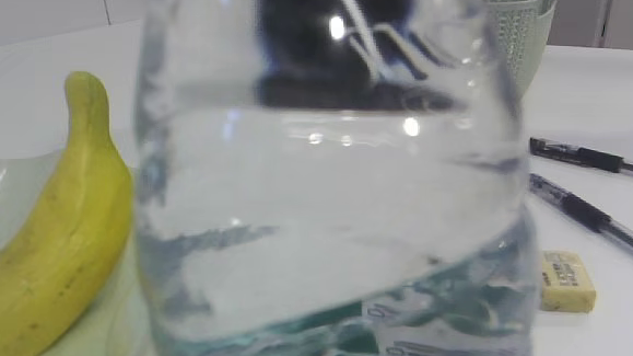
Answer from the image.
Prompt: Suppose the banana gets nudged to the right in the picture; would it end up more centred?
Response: yes

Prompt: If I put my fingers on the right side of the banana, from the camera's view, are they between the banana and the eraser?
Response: yes

